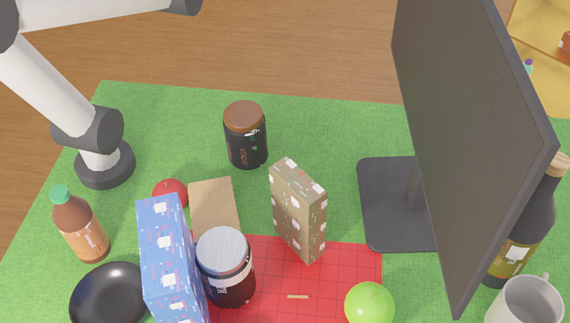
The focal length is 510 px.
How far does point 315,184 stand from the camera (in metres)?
0.790

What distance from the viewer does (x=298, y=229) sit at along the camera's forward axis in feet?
2.807

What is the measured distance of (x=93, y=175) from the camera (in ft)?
3.336

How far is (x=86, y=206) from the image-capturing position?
33.49 inches

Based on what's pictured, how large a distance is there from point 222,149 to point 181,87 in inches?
8.87

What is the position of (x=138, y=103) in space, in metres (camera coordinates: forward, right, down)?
(1.192, -0.340, -0.135)

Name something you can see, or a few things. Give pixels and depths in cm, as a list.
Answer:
- jar (226, 267): 76.6 cm
- mug (527, 301): 82.9 cm
- bowl (109, 295): 88.7 cm
- box (298, 209): 80.7 cm

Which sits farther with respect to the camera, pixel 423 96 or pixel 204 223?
pixel 204 223

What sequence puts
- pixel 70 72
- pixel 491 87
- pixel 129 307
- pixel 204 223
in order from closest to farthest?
pixel 491 87 → pixel 129 307 → pixel 204 223 → pixel 70 72

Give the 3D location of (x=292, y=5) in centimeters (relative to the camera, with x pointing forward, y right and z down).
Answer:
(275.6, 3.8, -83.4)

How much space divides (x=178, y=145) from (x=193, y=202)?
194 mm

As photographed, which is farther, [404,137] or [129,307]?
[404,137]

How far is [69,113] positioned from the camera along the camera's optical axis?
0.865 meters

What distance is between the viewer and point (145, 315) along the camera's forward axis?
2.843 ft

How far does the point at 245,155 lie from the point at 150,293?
0.410 metres

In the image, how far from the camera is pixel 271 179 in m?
0.834

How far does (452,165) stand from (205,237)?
382 millimetres

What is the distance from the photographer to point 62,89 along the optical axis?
0.827 metres
